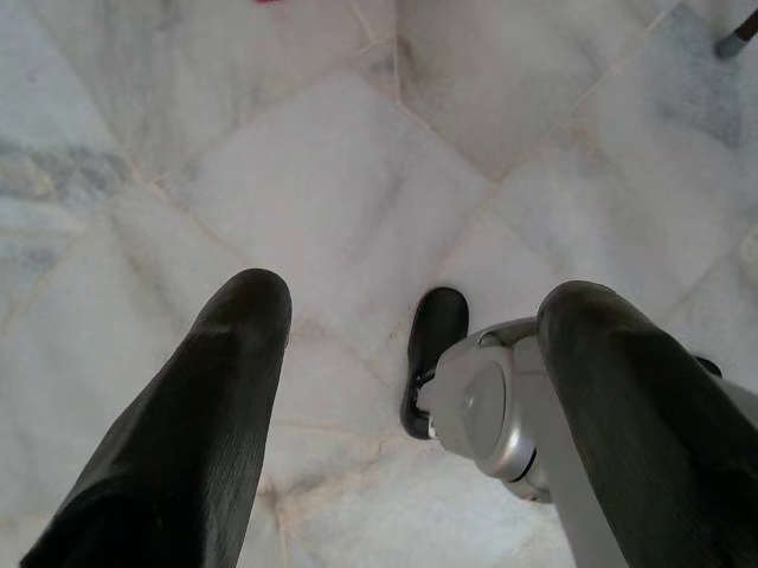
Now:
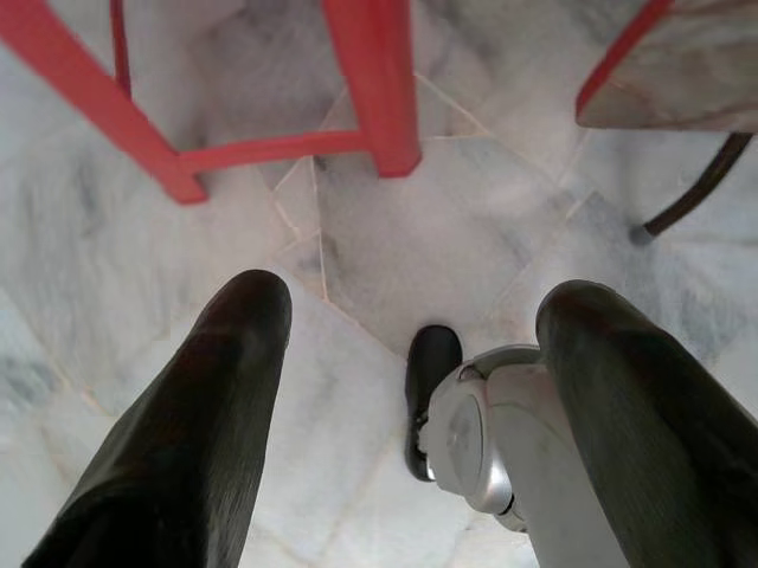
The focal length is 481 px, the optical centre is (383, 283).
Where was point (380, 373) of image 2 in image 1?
[449, 177]
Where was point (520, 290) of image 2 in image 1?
[595, 101]
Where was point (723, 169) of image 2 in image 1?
out of view
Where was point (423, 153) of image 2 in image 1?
out of view
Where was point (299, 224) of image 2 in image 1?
[375, 24]
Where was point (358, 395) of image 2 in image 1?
[425, 198]
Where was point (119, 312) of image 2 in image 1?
[191, 107]
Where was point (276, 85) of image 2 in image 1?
out of view
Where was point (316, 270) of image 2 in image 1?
[390, 72]
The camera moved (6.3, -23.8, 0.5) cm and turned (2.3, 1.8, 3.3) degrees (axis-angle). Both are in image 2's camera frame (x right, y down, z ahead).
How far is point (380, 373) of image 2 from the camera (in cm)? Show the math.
In image 1: (449, 177)
Lens distortion: small
Without the rotation = (449, 177) rotated by (-2.3, -1.8, -3.3) degrees = (428, 194)
Shift in y = 194 - 373 = -179 px
Pixels from centre = 194 - 283 = -89 px
Depth = (focal length * move down - pixels from centre * move ahead) / shift = (481 * (-23.8) - (-89) * 0.5) / (-179) = (-11447.8 - (-44.5)) / (-179) = -11403.3 / (-179) = 63.7 cm
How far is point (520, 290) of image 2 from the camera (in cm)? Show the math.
In image 1: (595, 101)
Lens distortion: small
Without the rotation = (595, 101) rotated by (-2.3, -1.8, -3.3) degrees = (564, 114)
Shift in y = 114 - 290 = -176 px
Pixels from centre = 114 - 283 = -169 px
Depth = (focal length * move down - pixels from centre * move ahead) / shift = (481 * (-23.8) - (-169) * 0.5) / (-176) = (-11447.8 - (-84.5)) / (-176) = -11363.3 / (-176) = 64.6 cm
